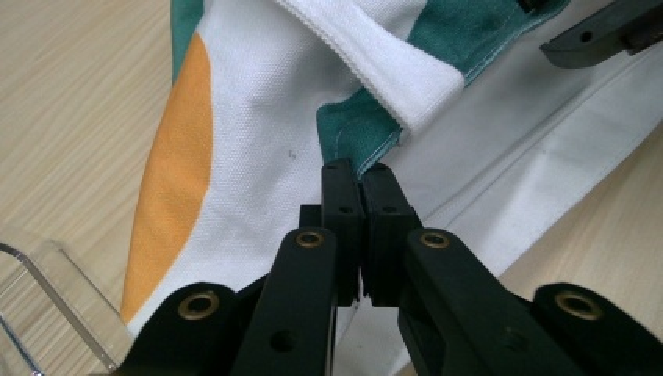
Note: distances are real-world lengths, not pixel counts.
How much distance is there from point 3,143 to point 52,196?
71mm

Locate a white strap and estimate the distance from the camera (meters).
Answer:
(376, 58), 0.083 meters

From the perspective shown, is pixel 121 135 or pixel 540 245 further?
pixel 121 135

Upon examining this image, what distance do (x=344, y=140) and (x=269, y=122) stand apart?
0.03m

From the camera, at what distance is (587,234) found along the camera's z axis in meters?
0.15

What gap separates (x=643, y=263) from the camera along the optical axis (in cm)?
14.2

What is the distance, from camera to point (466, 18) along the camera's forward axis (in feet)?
0.43

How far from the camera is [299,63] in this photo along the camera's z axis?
0.12 m

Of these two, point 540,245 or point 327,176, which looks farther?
point 540,245

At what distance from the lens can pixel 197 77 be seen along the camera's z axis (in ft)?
0.45

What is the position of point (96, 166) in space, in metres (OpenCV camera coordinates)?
(-0.148, -0.013, 0.211)

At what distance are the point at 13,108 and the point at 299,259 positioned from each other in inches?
11.75

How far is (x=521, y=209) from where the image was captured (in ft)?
0.45

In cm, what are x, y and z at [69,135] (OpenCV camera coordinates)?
(-17.7, -3.5, 22.7)

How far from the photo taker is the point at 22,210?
20.5cm

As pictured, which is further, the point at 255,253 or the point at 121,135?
the point at 121,135

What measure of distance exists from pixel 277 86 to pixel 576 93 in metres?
0.14

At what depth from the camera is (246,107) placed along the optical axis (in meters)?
0.13
